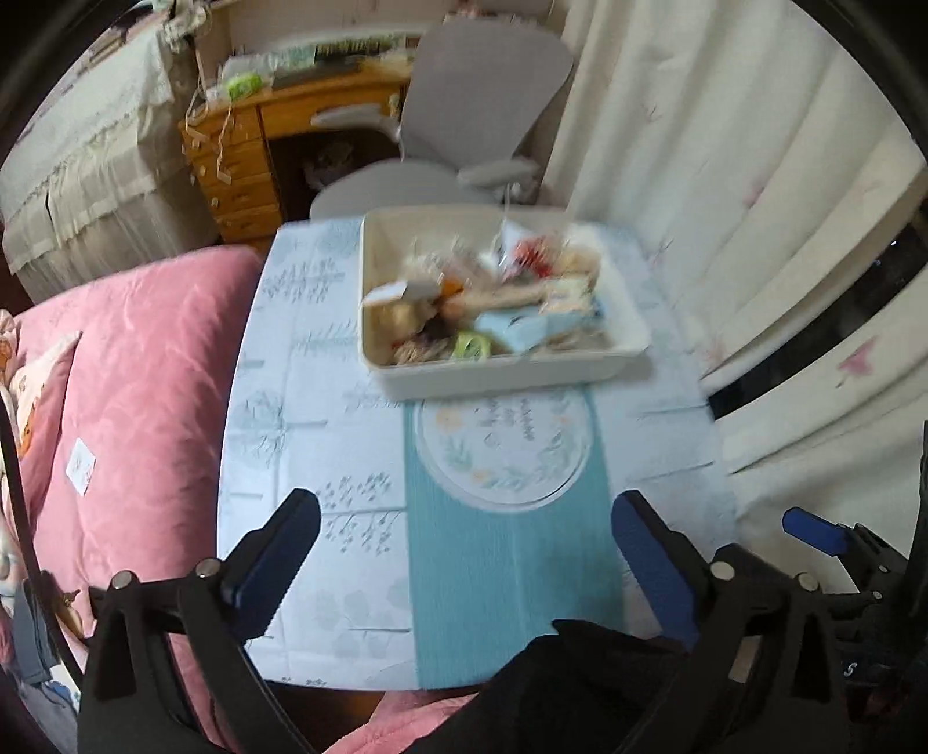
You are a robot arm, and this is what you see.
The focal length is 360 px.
A robot ignoring depth compares the image sizes of the grey office chair at (x=464, y=116) and the round printed emblem at (x=505, y=447). Would it underestimate or overestimate the true size of the round printed emblem at (x=505, y=447) relative to the grey office chair at (x=464, y=116)?
Overestimate.
If depth is the z coordinate along the optical axis, pointing away from the lens, is the depth of the grey office chair at (x=464, y=116) lower than that of the round printed emblem at (x=505, y=447)?
No.
